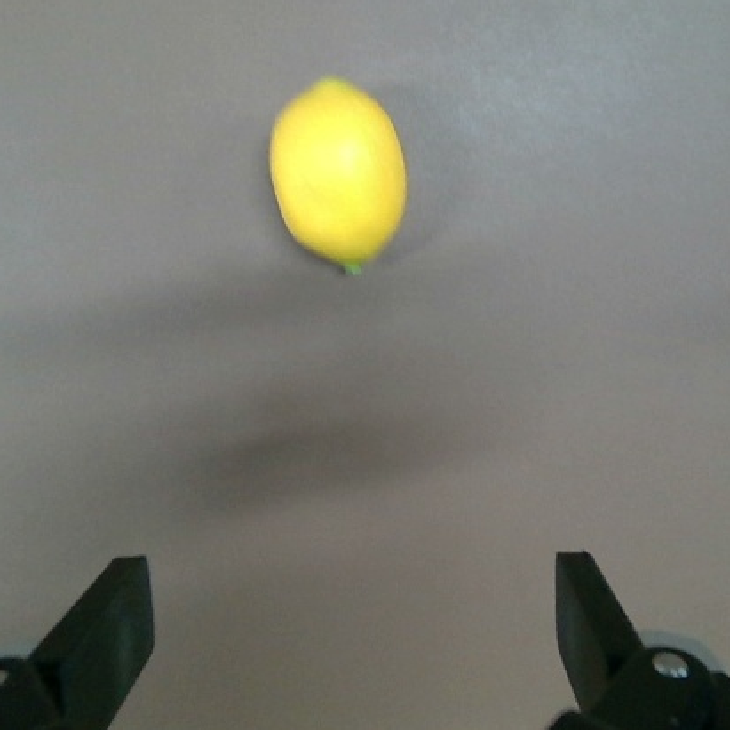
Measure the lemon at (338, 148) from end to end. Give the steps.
Real size ≈ 8.4 cm
Endpoints: (338, 79), (338, 263)
Size in the image = 263 − 79 = 184 px
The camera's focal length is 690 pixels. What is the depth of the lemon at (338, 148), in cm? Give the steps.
Depth = focal length × real size ÷ size in the image = 690 × 8.4 ÷ 184 = 31.5 cm
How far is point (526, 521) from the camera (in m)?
0.391
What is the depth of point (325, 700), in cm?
41.1
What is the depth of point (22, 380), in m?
0.379
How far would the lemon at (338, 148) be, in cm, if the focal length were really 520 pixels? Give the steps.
Depth = focal length × real size ÷ size in the image = 520 × 8.4 ÷ 184 = 23.7 cm
